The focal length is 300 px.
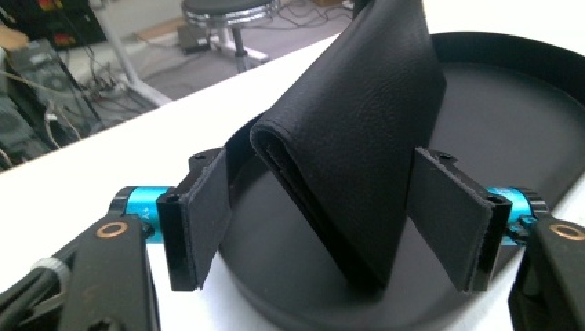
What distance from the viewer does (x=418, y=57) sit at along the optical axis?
7.59 inches

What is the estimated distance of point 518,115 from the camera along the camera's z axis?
0.222 meters

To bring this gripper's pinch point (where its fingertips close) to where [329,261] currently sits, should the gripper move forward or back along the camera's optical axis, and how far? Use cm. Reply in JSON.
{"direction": "forward", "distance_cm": 3.8}

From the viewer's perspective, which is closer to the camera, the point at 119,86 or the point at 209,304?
the point at 209,304

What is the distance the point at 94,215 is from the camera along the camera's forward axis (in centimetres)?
18.8

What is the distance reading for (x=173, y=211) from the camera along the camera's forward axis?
7.2 centimetres

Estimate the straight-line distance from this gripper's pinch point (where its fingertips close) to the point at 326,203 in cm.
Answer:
0.8

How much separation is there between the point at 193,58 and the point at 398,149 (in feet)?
6.062

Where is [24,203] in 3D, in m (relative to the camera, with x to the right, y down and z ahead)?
(-0.182, 0.027, 0.202)

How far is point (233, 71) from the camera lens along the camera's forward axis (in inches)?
63.56

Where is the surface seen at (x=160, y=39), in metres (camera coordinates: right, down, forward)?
(-0.888, -0.850, 2.023)

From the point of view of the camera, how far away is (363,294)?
0.446ft

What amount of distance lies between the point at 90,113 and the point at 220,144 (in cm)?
137.5

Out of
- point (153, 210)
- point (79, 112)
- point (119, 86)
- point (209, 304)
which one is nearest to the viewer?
point (153, 210)

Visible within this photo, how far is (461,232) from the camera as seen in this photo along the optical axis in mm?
79

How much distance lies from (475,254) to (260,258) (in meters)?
0.106

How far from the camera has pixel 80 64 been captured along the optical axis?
179.3cm

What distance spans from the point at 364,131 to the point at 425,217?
4.7 centimetres

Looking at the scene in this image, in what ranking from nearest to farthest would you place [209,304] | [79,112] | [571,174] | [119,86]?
[209,304] < [571,174] < [79,112] < [119,86]

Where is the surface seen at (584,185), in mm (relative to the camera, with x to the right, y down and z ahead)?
(171, 13, 173)

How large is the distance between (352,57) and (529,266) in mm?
96

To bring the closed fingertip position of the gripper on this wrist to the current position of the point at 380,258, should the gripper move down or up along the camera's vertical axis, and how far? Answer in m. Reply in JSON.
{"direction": "down", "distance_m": 0.036}

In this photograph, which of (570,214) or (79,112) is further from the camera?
(79,112)

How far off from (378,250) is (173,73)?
5.771 ft

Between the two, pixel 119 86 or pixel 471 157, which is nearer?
pixel 471 157

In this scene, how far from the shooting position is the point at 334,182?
0.113m

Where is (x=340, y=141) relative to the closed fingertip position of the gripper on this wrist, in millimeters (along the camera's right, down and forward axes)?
(8, -15, 4)
